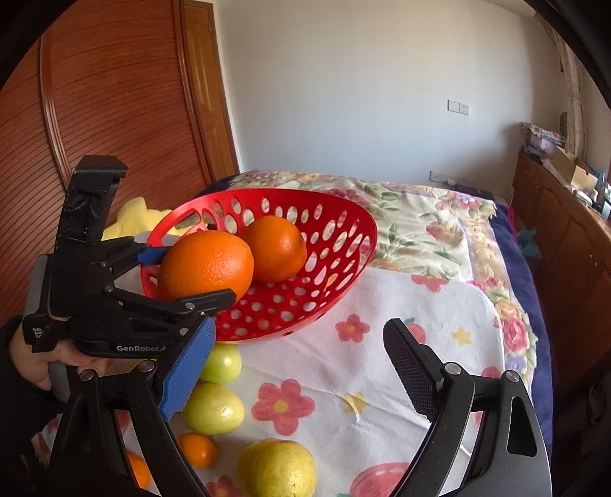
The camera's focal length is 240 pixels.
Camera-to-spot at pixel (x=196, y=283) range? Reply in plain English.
The estimated depth of the spot at pixel (x=196, y=283) from the camera is 16.9 centimeters.
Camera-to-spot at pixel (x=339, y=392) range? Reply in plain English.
The estimated depth of the spot at pixel (x=339, y=392) from the camera is 18.6 centimeters.
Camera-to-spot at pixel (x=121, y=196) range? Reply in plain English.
The estimated depth of the spot at pixel (x=121, y=196) from the camera is 71.2 centimeters.
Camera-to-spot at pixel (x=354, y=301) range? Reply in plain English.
The estimated depth of the spot at pixel (x=354, y=301) from the camera is 26.4 centimeters.
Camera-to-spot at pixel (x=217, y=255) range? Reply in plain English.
The estimated depth of the spot at pixel (x=217, y=255) from the camera is 18.0 centimeters.
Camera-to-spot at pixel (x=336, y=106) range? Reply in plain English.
The estimated depth of the spot at pixel (x=336, y=106) from the camera is 154.9 centimeters.
